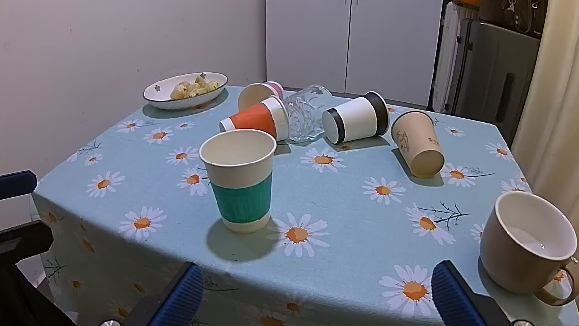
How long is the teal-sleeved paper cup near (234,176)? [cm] Around 10.6 cm
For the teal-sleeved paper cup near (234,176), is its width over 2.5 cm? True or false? True
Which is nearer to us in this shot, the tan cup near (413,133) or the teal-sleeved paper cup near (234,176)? The teal-sleeved paper cup
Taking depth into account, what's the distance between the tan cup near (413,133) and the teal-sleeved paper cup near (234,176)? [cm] Around 26.1 cm
